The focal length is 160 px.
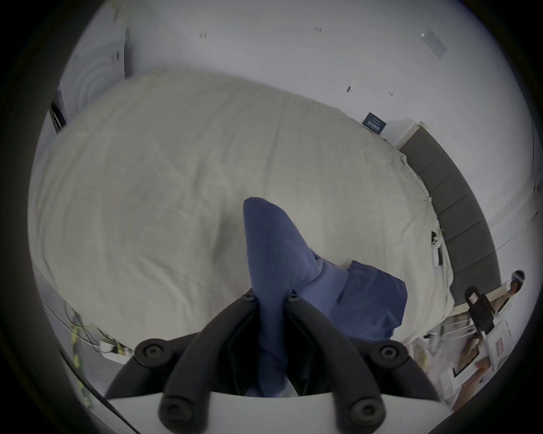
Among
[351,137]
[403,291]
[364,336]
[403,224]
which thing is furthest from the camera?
[351,137]

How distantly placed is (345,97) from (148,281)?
126.1 cm

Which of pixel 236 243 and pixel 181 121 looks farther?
pixel 181 121

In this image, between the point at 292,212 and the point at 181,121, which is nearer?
the point at 292,212

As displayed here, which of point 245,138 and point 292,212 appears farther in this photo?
point 245,138

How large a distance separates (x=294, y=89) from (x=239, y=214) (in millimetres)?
981

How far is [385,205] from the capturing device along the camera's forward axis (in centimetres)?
45.7

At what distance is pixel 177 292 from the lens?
0.194 metres

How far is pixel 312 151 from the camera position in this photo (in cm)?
45.4

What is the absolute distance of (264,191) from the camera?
324 mm

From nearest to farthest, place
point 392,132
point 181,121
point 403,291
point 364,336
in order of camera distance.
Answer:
point 364,336
point 403,291
point 181,121
point 392,132

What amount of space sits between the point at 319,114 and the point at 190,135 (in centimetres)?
62.1

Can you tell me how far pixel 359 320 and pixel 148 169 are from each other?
50.4 cm

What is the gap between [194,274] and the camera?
8.48 inches

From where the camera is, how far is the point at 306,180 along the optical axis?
380mm

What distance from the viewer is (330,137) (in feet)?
1.819

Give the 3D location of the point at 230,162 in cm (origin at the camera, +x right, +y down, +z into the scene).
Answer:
(-9.1, -12.1, 33.2)

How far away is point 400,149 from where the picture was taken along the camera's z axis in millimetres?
897

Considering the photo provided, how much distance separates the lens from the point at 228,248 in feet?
0.824

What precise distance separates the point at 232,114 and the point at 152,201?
366mm

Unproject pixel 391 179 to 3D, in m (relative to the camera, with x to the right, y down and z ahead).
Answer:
(0.519, -0.164, 0.562)

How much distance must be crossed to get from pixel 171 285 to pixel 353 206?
43.9 centimetres

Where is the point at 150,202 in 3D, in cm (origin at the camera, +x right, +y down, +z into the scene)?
(-22.0, -2.7, 23.8)
